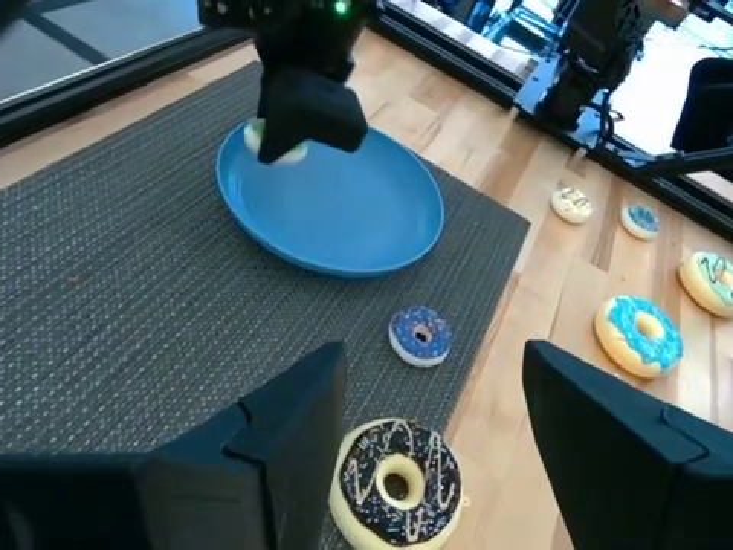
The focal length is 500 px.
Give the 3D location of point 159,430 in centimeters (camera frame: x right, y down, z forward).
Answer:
(-12.0, 9.0, 29.3)

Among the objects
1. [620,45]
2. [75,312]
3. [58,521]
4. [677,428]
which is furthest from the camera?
[620,45]

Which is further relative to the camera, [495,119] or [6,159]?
[495,119]

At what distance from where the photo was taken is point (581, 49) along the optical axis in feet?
1.933

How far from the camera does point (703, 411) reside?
43.8 centimetres

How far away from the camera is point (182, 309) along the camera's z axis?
0.345 meters

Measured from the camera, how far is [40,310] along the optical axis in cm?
31.6

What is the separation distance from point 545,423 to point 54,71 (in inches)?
20.08

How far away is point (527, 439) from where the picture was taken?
36.5 cm

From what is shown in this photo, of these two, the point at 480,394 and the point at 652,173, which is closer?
the point at 480,394

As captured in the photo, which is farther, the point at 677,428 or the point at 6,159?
the point at 6,159

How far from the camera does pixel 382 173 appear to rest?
487 mm

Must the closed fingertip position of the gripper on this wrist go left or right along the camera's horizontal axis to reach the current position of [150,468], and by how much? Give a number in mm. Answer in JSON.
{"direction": "left", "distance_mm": 32}

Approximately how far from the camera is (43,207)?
0.362m

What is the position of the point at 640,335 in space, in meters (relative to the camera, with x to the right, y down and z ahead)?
(0.250, 0.055, 0.436)

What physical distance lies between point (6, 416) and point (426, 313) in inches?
10.67

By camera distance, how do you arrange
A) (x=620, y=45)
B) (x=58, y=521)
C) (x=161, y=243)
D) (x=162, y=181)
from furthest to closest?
(x=620, y=45) > (x=162, y=181) > (x=161, y=243) > (x=58, y=521)

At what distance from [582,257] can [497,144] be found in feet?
0.607

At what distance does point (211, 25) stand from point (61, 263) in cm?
18.4

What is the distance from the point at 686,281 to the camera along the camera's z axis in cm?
54.2

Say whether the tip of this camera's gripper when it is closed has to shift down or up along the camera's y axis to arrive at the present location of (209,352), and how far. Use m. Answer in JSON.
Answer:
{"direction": "down", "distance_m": 0.031}

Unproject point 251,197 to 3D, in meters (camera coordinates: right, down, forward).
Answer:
(-0.095, -0.064, 0.416)

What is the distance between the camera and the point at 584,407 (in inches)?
2.99

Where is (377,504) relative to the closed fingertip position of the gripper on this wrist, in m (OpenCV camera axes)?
(-0.010, 0.109, 0.167)

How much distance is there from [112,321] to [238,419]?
293mm

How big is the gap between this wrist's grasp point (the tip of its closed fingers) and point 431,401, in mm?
262

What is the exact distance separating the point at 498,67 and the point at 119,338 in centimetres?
62.8
